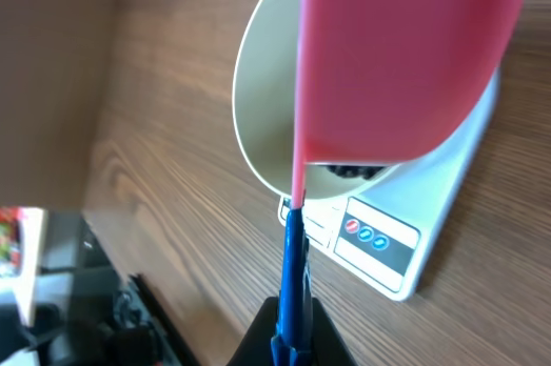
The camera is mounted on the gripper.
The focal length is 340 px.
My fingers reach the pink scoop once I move 0.024 m to the right, 0.066 m up and 0.013 m forward.
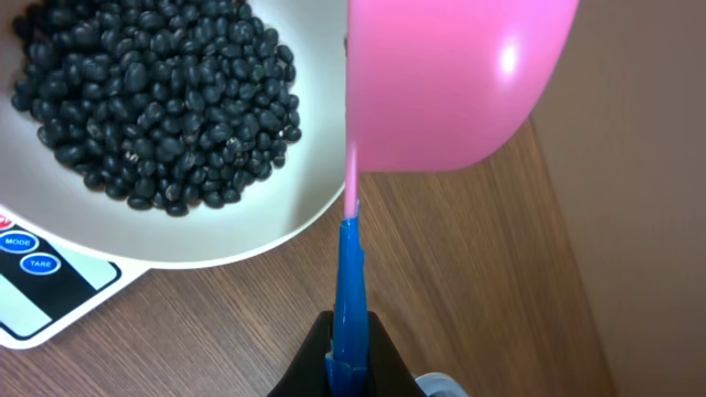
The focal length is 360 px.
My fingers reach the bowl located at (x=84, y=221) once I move 0.101 m to the left, 0.007 m up and 0.047 m forward.
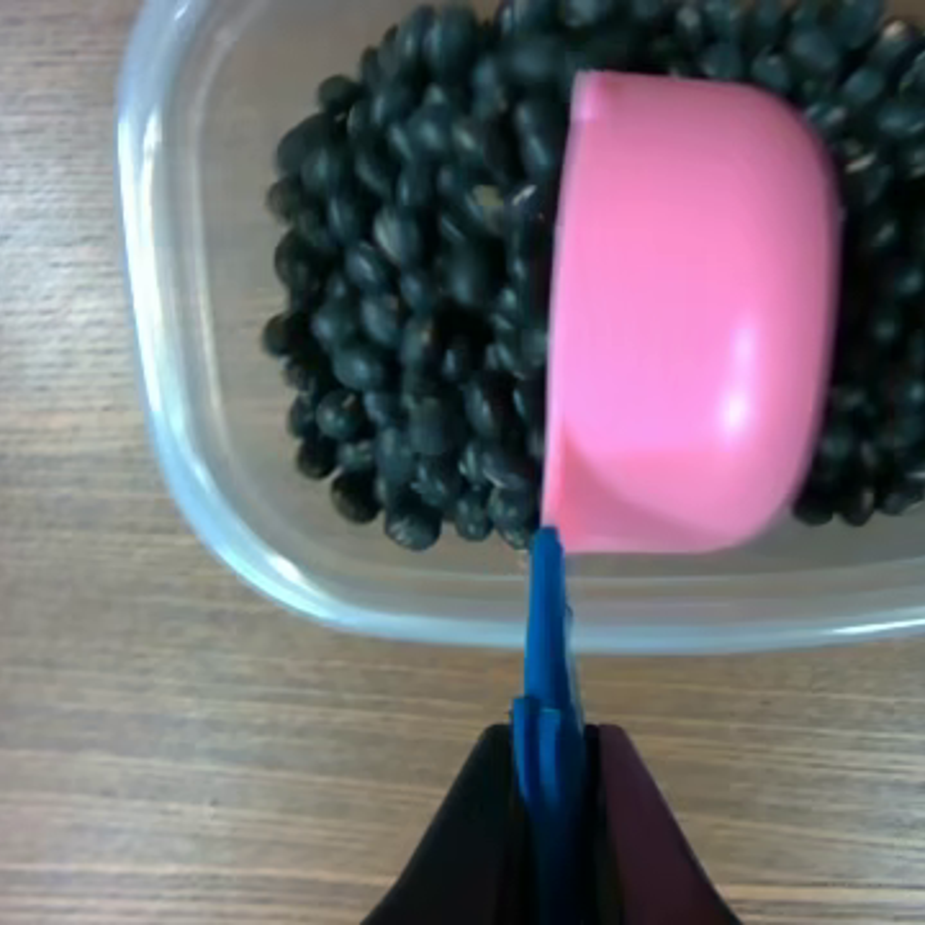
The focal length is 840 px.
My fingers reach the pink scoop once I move 0.022 m to the right, 0.056 m up and 0.041 m forward.
